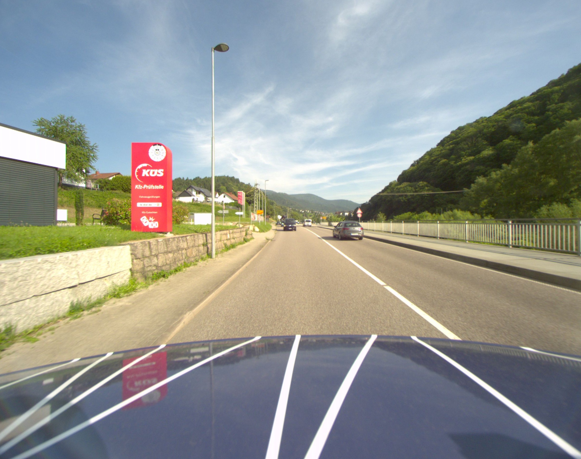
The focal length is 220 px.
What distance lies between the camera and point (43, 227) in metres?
8.35

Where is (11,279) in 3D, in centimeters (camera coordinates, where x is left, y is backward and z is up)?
(352, -301, -63)

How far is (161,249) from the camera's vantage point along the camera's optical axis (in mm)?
6172

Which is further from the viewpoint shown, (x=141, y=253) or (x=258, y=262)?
(x=258, y=262)

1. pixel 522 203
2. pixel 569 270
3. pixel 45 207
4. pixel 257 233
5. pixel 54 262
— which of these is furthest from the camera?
pixel 522 203

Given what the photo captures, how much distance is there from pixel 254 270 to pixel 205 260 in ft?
6.89

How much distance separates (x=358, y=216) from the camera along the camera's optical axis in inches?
1276

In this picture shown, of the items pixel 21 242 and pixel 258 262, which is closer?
pixel 21 242

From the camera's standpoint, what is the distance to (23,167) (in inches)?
307

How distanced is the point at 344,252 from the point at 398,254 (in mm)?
2548

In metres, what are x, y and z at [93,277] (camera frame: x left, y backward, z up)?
(3.48, -4.16, -0.83)

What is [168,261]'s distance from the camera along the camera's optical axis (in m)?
6.34

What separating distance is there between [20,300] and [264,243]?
42.7ft

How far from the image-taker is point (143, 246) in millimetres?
6075

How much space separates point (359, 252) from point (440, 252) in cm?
341

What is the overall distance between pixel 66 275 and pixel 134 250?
5.04ft

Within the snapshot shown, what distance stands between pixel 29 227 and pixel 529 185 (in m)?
97.5

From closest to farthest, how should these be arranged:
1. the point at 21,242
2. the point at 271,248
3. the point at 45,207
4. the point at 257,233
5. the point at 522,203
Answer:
the point at 21,242, the point at 45,207, the point at 271,248, the point at 257,233, the point at 522,203

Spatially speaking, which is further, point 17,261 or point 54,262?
point 54,262

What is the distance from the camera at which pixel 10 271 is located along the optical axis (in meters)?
3.36

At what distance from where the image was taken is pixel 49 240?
5.13 m

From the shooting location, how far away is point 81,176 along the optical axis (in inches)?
1681

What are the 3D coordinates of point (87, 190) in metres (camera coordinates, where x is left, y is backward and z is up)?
(40.58, -46.65, 7.86)
